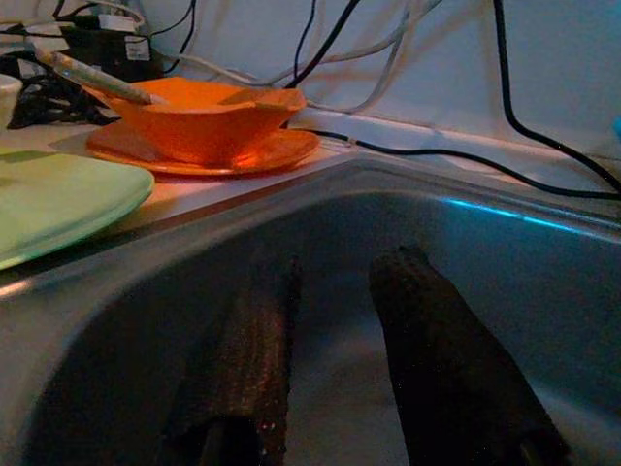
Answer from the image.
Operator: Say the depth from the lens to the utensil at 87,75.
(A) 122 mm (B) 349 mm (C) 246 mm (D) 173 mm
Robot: C
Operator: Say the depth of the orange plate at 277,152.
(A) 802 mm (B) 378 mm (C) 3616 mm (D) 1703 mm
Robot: B
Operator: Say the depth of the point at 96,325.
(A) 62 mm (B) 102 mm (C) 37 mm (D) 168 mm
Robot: D
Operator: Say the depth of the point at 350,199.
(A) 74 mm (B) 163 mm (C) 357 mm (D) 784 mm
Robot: C
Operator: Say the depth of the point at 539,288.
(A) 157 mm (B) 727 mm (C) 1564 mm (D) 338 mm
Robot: D
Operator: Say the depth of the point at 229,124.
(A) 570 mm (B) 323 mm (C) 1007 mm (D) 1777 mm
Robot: B
